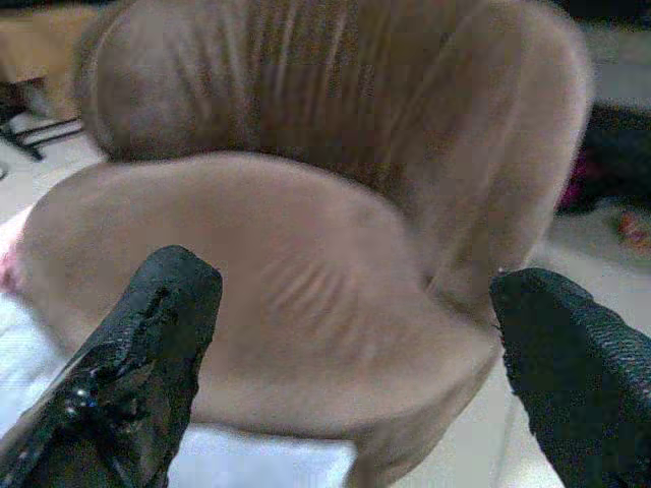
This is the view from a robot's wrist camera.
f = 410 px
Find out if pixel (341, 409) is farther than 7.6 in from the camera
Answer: Yes
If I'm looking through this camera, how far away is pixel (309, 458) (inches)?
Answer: It's about 16.3 in away.
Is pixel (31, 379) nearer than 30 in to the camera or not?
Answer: Yes
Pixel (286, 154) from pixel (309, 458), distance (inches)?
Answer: 23.2 in
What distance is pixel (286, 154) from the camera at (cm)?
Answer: 84.7 cm or so.
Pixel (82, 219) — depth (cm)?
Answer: 61.3 cm.
